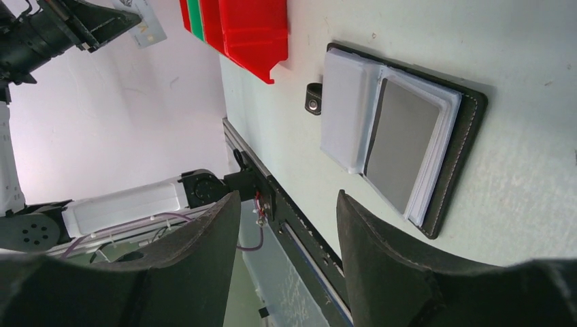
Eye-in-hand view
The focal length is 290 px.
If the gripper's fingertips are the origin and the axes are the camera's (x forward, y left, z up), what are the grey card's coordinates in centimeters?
(5.0, -7.7, 3.1)
